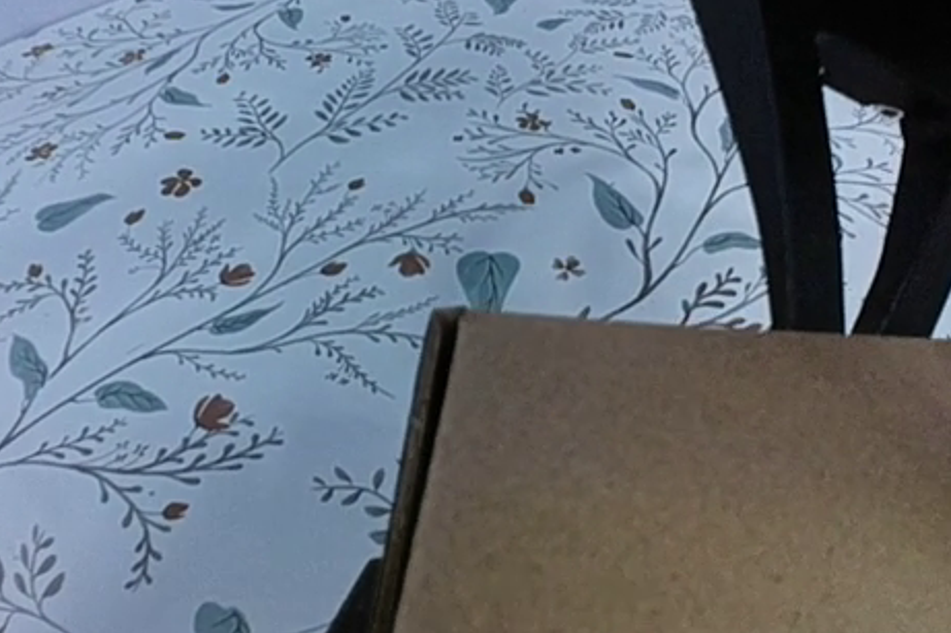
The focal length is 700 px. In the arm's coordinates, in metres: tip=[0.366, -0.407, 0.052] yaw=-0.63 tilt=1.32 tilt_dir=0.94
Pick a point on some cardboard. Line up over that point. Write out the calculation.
Cardboard: pixel (663, 528)
Where the gripper would land: (464, 591)
Offset right in the image ~ 0.016 m
Offset up in the image ~ -0.012 m, after correcting for the viewing angle (in raw pixels, the point is above the landing spot)
Image right, in the arm's axes = (cos(yaw), sin(yaw)) = (cos(-0.63), sin(-0.63)) = (0.808, -0.589)
Image up, in the arm's axes = (-sin(yaw), cos(yaw)) = (0.589, 0.808)
Move = offset right * image right + offset up * image up = 0.016 * (0.808, -0.589) + (-0.012) * (0.589, 0.808) = (0.006, -0.019) m
Target = tip + move = (0.366, -0.407) + (0.006, -0.019) = (0.372, -0.426) m
Length of the move = sqrt(0.006**2 + (-0.019)**2) = 0.01992 m
Lined up already (within 0.02 m)? 0.01992 < 0.02, so yes
